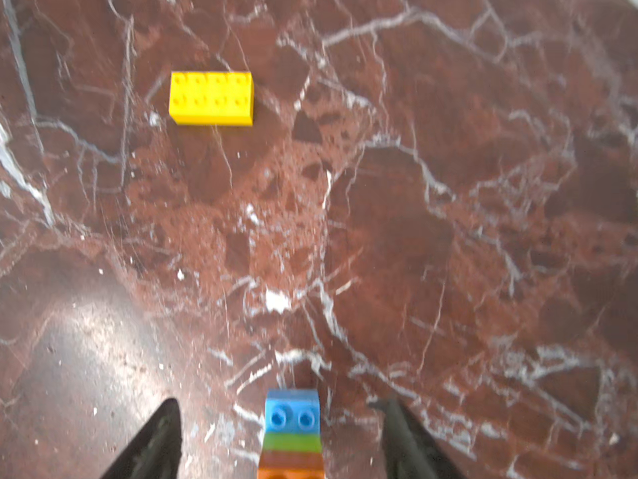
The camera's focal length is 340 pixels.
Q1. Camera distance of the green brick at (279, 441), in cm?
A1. 18.4 cm

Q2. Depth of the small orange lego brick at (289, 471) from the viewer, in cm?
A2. 16.0 cm

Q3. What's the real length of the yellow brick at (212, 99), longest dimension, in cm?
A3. 6.5 cm

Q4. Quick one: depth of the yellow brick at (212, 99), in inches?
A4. 10.4 in

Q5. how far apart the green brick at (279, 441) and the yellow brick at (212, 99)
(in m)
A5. 0.222 m

